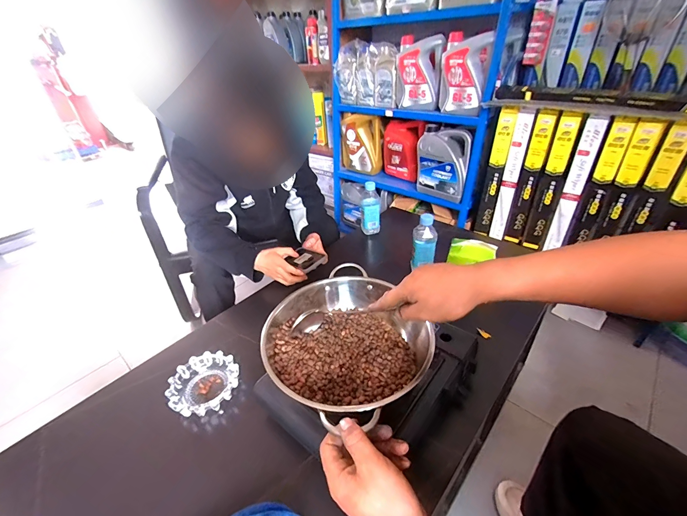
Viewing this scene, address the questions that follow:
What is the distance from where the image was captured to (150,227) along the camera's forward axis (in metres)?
1.165

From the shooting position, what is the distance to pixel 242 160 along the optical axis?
92.4 cm

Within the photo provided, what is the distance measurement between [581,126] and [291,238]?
3.193ft

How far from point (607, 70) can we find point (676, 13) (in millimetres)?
176

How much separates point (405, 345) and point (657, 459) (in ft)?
1.239

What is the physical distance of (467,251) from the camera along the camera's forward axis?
82.6cm

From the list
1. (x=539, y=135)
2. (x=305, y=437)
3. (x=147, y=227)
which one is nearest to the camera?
(x=305, y=437)

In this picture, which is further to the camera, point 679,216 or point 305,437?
point 679,216

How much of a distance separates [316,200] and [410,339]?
2.246 feet

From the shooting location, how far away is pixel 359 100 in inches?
57.39

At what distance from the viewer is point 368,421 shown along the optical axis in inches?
15.16

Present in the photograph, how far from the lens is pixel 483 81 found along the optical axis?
3.662ft

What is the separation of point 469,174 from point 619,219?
502mm

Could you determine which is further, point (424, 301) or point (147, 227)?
point (147, 227)

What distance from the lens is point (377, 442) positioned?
1.232 feet

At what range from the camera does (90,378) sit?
1235mm

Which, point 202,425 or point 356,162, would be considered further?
point 356,162

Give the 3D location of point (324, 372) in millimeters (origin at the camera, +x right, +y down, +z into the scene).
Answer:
(-29, 178, 495)

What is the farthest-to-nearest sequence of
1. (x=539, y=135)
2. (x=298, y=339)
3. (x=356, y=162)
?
(x=356, y=162), (x=539, y=135), (x=298, y=339)

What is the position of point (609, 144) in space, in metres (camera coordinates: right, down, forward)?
(0.786, -0.336, 0.942)

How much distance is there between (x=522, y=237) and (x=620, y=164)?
385 mm

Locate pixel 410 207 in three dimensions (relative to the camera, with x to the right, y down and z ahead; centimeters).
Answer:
(33.1, -25.1, 157.2)

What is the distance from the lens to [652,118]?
2.806 feet
